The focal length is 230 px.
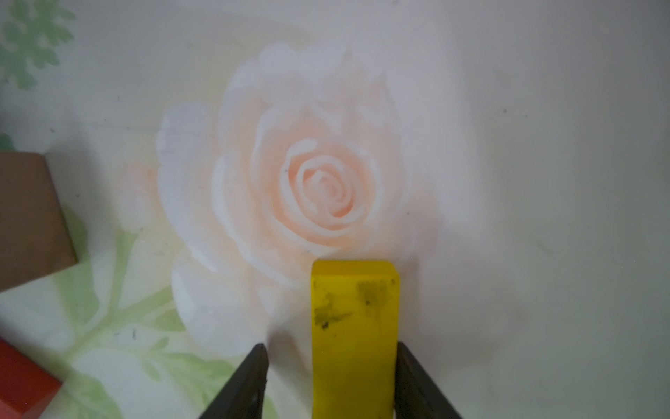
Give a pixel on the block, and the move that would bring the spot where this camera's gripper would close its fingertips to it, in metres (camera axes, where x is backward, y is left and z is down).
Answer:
(355, 326), offset (0.013, -0.009, -0.015)

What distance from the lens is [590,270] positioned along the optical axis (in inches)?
3.65

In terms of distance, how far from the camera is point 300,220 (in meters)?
0.091

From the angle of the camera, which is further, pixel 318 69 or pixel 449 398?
pixel 449 398

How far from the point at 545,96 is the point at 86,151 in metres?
0.169

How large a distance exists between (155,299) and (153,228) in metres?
0.028

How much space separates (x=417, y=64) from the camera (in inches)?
3.22

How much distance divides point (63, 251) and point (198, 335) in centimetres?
6.0

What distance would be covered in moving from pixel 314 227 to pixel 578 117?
102 millimetres

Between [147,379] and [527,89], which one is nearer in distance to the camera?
[527,89]

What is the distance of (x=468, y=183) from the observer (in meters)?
0.088

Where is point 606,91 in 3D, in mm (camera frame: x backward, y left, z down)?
(-82, -97, -42)

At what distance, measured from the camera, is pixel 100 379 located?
0.104 metres

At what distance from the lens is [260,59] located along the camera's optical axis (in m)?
0.082

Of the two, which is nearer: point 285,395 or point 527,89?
point 527,89

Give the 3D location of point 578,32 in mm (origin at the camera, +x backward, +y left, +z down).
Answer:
(-79, -85, -59)

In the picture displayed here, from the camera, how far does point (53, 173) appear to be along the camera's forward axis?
0.090 meters

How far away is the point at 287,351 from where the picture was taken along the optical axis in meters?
0.101
